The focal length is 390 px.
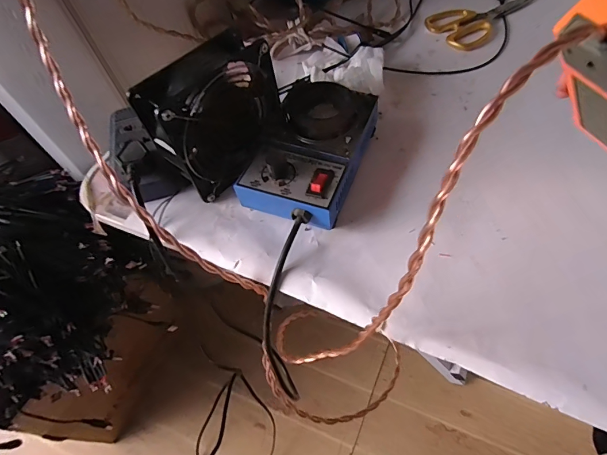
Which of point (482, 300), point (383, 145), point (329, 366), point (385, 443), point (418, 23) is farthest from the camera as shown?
point (329, 366)

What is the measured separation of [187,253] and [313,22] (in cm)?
35.5

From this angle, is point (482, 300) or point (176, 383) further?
point (176, 383)

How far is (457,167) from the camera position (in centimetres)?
18.0

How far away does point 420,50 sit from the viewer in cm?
49.6

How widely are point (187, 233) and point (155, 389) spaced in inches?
21.14

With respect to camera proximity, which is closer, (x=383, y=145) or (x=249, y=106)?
(x=249, y=106)

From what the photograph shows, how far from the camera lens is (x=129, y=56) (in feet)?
1.655

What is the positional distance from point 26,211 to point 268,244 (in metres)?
0.381

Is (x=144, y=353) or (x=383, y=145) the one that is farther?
(x=144, y=353)

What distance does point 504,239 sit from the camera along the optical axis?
339 mm

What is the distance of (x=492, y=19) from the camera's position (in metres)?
0.507

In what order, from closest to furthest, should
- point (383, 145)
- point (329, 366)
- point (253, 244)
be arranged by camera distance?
point (253, 244)
point (383, 145)
point (329, 366)

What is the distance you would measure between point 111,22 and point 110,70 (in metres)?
0.056

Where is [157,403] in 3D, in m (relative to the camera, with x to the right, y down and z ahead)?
(-0.266, 0.329, 0.801)

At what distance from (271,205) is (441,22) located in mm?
383

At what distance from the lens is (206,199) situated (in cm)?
39.8

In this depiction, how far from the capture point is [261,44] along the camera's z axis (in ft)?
1.127

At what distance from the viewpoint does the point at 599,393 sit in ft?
0.871

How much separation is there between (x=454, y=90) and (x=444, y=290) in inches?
10.46

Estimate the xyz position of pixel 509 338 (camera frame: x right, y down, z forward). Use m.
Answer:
(0.164, 0.087, 0.293)

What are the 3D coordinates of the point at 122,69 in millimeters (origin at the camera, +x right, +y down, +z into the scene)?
(-219, -196, 509)

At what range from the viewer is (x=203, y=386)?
0.814 meters
